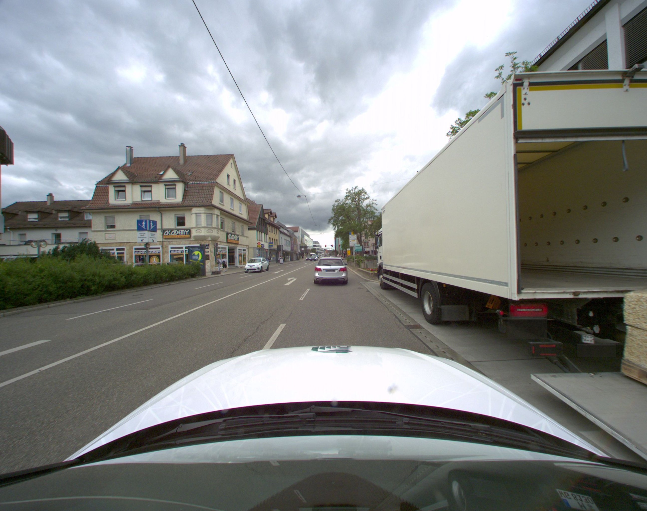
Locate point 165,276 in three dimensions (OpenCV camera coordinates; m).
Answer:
(-10.03, 1.38, 14.98)

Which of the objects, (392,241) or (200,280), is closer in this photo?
(392,241)

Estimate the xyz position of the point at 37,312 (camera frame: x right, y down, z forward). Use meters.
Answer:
(-9.27, 1.84, 7.74)

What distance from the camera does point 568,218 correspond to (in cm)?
470

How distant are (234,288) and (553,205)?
38.4 feet

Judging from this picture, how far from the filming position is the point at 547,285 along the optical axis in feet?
9.81

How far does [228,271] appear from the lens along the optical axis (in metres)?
26.6

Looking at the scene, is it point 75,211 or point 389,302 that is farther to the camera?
point 75,211

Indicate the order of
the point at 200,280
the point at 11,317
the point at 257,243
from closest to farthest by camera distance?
the point at 11,317 < the point at 200,280 < the point at 257,243

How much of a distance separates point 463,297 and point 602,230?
95.8 inches

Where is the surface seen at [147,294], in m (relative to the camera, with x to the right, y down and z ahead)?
(-8.19, 1.80, 10.96)

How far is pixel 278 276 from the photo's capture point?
17888 millimetres

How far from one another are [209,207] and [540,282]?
28.0 m

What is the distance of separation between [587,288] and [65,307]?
13.5 meters

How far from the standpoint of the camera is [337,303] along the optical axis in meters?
7.60

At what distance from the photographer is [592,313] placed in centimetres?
292

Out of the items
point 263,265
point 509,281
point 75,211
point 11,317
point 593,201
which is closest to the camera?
point 509,281

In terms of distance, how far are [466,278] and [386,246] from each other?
18.4 ft

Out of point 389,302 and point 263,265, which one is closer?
point 389,302

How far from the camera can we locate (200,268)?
18.8 metres

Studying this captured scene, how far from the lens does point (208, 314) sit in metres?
6.35

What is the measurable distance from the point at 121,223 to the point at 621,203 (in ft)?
117

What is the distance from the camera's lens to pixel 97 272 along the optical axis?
34.5 ft
